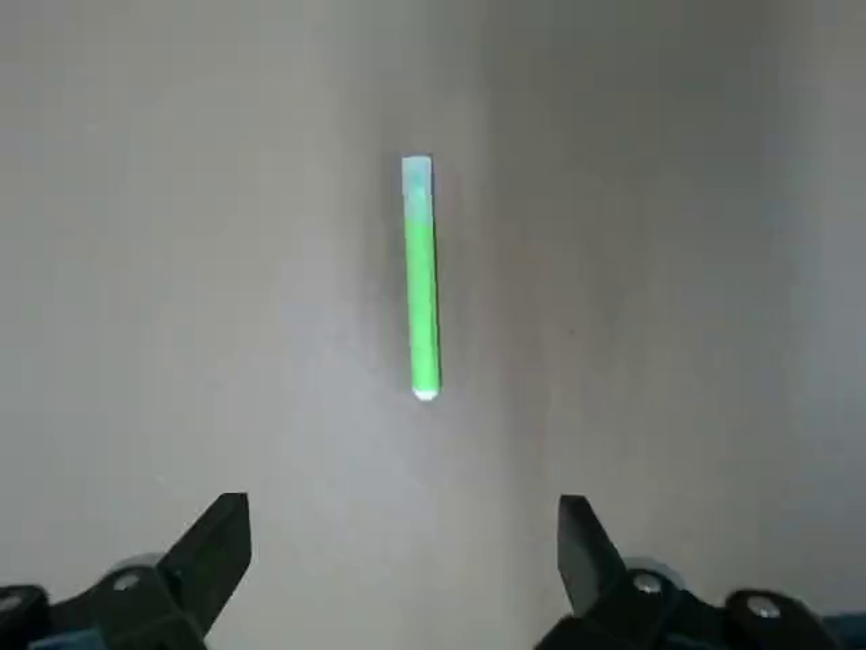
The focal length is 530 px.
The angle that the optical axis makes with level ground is 78°.
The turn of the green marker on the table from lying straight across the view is 88°.
